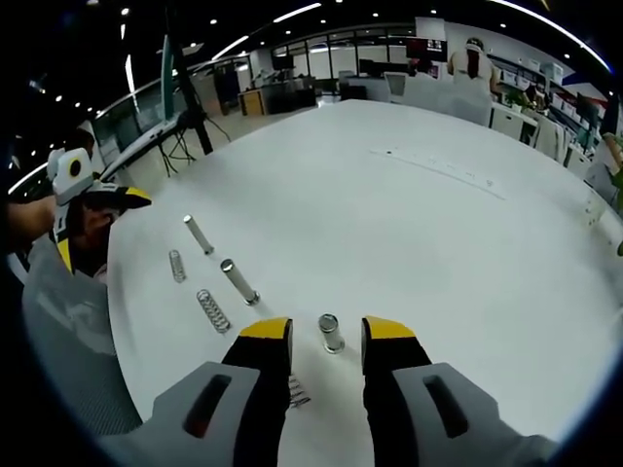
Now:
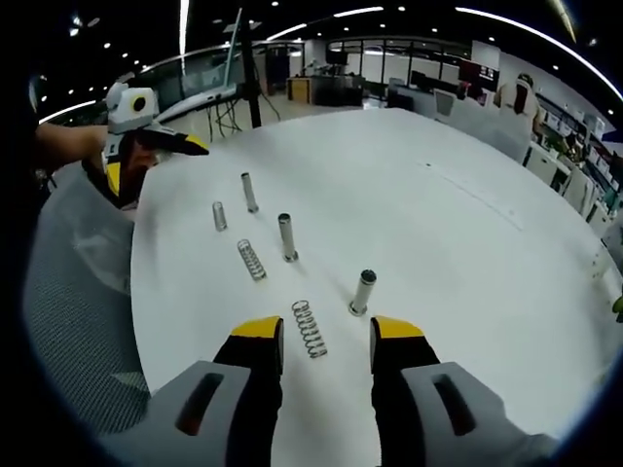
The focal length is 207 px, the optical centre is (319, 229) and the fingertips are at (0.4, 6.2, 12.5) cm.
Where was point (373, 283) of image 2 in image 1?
[335, 328]
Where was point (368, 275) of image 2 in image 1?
[328, 321]
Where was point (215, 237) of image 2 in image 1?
[176, 291]
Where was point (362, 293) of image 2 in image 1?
[329, 338]
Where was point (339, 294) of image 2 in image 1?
[311, 331]
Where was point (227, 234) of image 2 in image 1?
[187, 285]
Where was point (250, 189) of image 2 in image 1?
[199, 232]
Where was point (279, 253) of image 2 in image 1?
[241, 297]
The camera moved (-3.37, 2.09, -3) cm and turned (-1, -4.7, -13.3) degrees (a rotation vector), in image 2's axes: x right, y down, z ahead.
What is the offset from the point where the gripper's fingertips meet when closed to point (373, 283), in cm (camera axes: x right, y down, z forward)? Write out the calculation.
Same point in image 1: (335, 328)
Lens distortion: too large to triangulate
Estimated depth: about 14.2 cm
Right of the camera: about 3.9 cm
Down from the camera: about 3.9 cm
From the fingertips = (right, down, depth) - fingertips = (3.9, 3.9, 14.2) - (0.4, 6.2, 12.5) = (3.5, -2.3, 1.7) cm
Is that point where the fingertips would close? no
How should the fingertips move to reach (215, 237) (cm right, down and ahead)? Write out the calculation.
Same point in image 1: (176, 291)
Lens distortion: too large to triangulate
Estimated depth: about 25.0 cm
Right of the camera: about -13.8 cm
Down from the camera: about 1.1 cm
From the fingertips = (right, down, depth) - fingertips = (-13.8, 1.1, 25.0) - (0.4, 6.2, 12.5) = (-14.2, -5.1, 12.5) cm
Is that point where the fingertips would close? no
